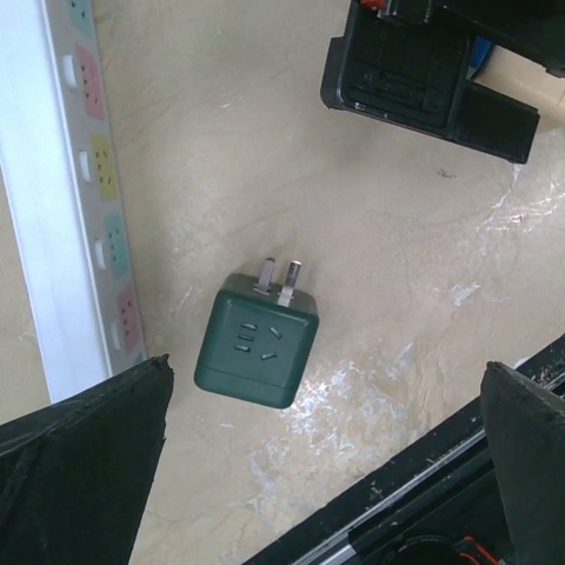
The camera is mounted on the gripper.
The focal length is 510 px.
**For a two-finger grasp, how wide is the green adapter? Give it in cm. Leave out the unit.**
5.6

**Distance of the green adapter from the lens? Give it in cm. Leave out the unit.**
26.8

